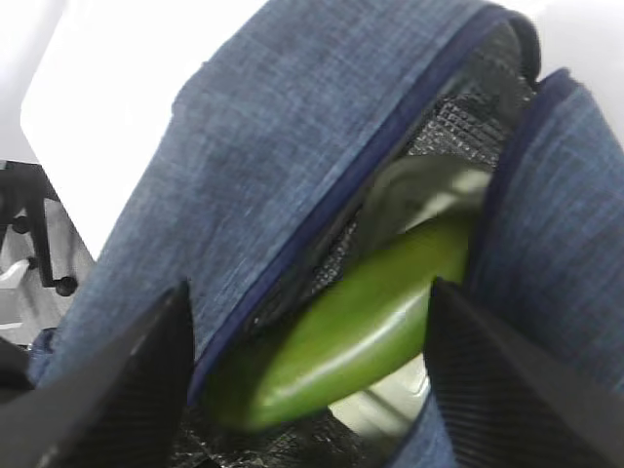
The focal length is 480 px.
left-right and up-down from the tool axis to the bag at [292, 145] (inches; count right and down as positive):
(-0.2, -1.5)
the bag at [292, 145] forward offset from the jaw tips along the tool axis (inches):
0.8
